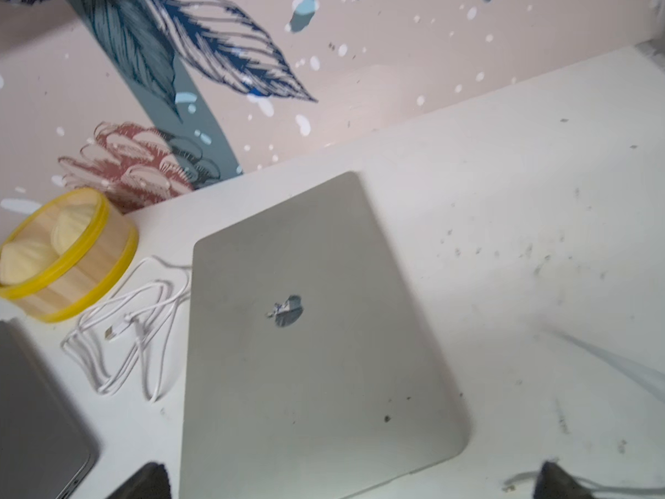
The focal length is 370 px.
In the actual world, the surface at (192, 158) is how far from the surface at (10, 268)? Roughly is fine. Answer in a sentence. In the real scene, the surface at (192, 158) and the surface at (10, 268) are separated by 26 cm, point to point.
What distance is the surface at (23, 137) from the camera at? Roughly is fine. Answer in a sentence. The surface at (23, 137) lies at roughly 56 cm from the camera.
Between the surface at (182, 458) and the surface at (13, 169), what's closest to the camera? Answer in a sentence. Of the two, the surface at (182, 458) and the surface at (13, 169), the one nearest the camera is the surface at (182, 458).
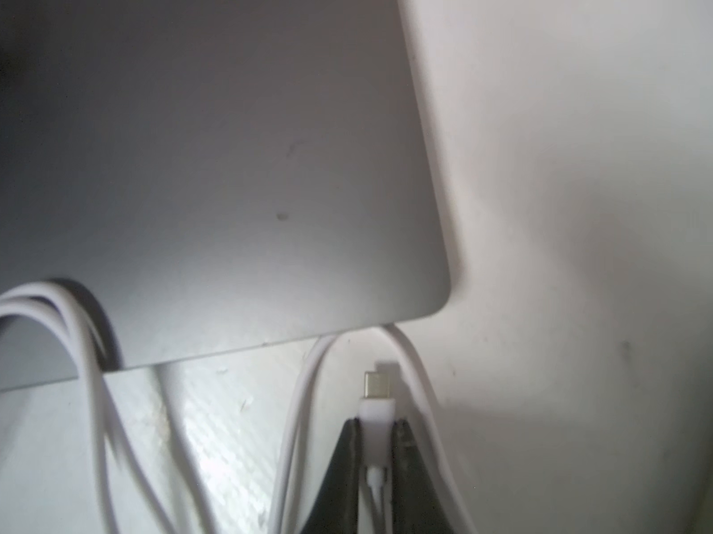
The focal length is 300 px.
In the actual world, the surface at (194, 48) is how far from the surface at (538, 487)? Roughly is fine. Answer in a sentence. In the real scene, the surface at (194, 48) and the surface at (538, 487) are separated by 18 cm, point to point.
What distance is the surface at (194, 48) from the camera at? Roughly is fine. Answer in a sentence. The surface at (194, 48) lies at roughly 11 cm from the camera.
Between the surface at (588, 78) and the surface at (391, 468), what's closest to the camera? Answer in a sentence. Of the two, the surface at (588, 78) and the surface at (391, 468), the one nearest the camera is the surface at (391, 468).
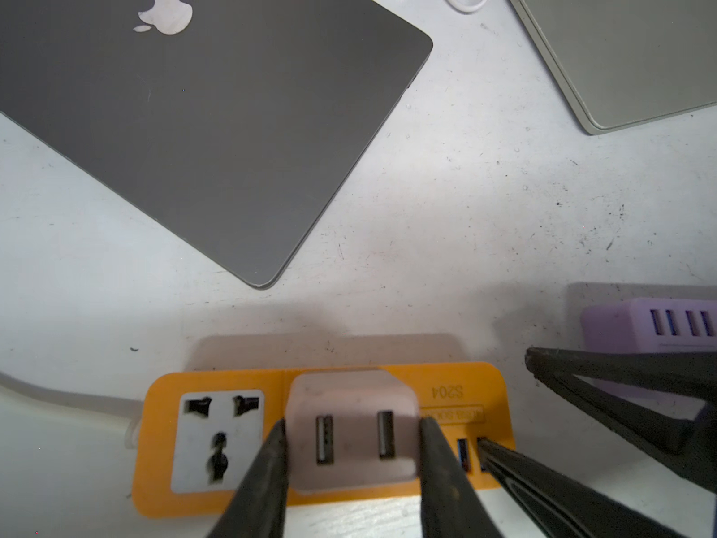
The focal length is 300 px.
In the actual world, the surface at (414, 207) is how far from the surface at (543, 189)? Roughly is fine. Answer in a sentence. In the real scene, the surface at (414, 207) and the surface at (543, 189) are separated by 10 cm, point to point.
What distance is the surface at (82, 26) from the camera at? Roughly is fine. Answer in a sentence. The surface at (82, 26) lies at roughly 18 cm from the camera.
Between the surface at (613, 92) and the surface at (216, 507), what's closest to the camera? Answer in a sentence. Of the two, the surface at (613, 92) and the surface at (216, 507), the one nearest the camera is the surface at (216, 507).
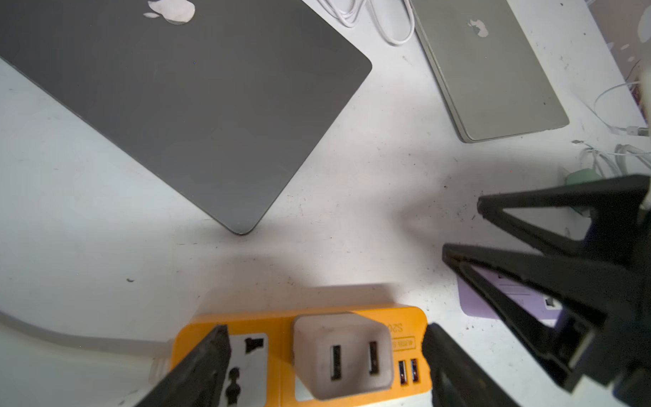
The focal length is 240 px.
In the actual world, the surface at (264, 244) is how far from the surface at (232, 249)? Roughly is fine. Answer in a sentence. In the real scene, the surface at (264, 244) and the surface at (232, 249) are separated by 2 cm, point to point.
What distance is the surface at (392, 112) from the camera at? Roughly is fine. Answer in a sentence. The surface at (392, 112) lies at roughly 25 cm from the camera.
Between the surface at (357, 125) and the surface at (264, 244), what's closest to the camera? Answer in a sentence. Of the two, the surface at (357, 125) and the surface at (264, 244), the one nearest the camera is the surface at (264, 244).
